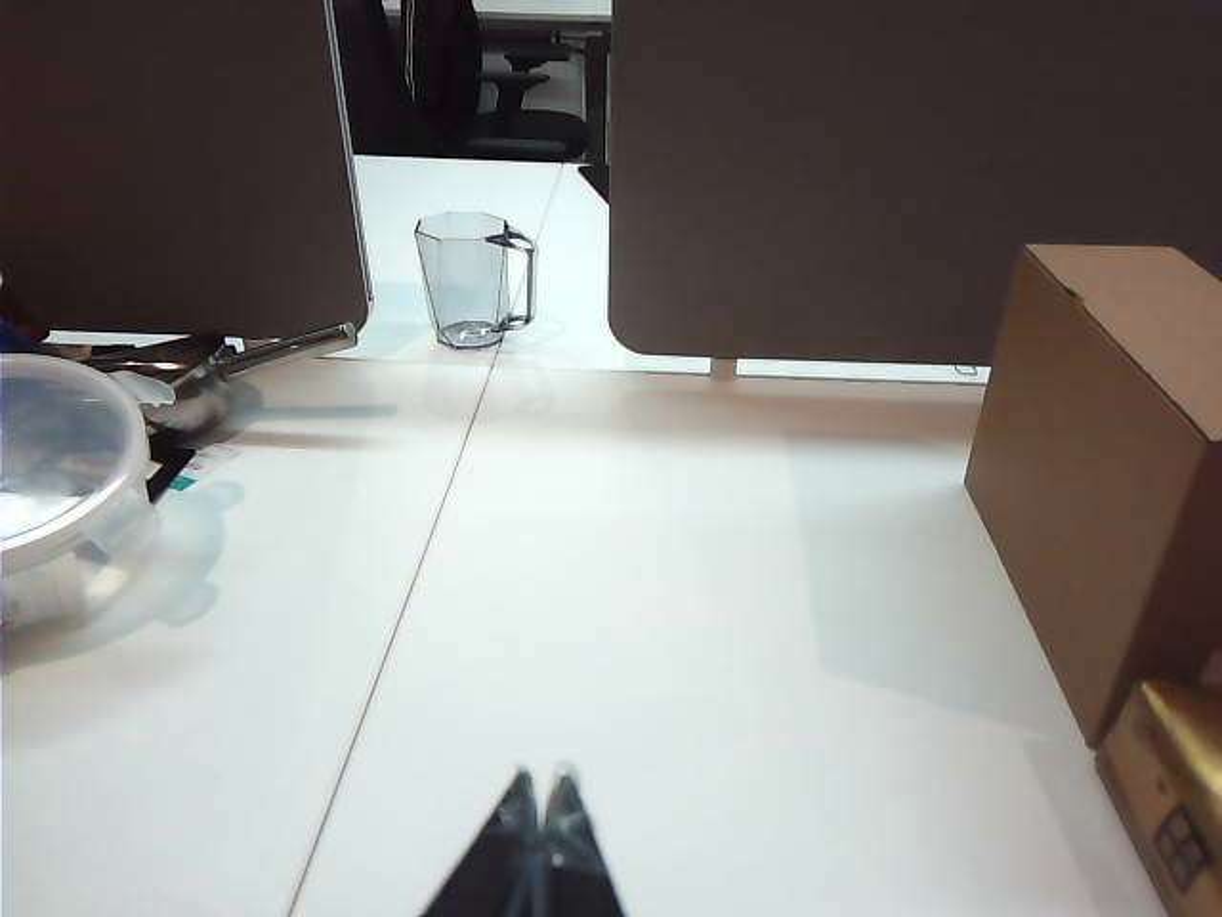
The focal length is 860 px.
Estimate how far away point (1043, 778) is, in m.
0.407
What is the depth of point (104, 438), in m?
0.493
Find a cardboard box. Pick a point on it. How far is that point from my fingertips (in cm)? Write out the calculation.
Where the fingertips would meet: pixel (542, 808), depth ≈ 9.5 cm
Cardboard box: pixel (1093, 482), depth ≈ 42.7 cm
Ahead = object depth − fingertip depth = 42.7 − 9.5 = 33.2 cm
Right of the fingertips ≈ 23.7 cm
Down from the fingertips ≈ -2.7 cm
Total distance = √(ahead² + right² + down²) = √(33.2² + 23.7² + (-2.7)²) = 40.9 cm
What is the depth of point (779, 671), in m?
0.461
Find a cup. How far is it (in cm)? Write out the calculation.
Location: (464, 249)
Edges: (469, 212), (494, 343)
Apparent size = √((494 − 469)² + (343 − 212)²) = 133 px
Real size ≈ 11.8 cm
Depth = focal length × real size / apparent size = 860 × 11.8 / 133 = 76.3 cm
